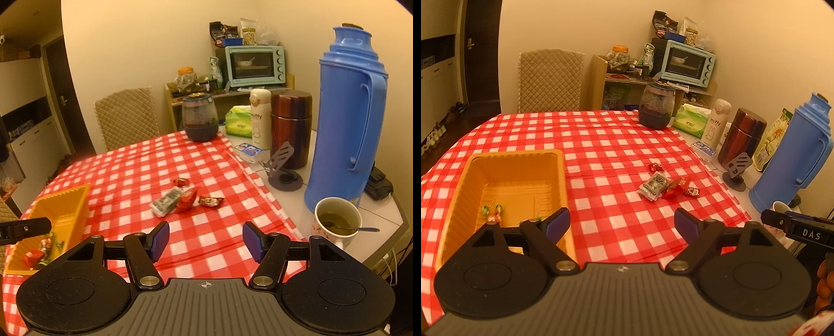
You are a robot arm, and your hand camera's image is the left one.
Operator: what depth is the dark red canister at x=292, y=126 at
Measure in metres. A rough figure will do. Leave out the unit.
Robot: 0.43
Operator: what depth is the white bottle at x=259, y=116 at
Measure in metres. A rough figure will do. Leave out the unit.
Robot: 0.54
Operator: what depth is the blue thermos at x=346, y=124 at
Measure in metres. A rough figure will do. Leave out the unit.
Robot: 0.23
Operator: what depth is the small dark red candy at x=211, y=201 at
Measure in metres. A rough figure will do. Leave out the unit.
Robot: 0.41
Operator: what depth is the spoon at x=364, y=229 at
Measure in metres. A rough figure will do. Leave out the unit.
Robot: 0.21
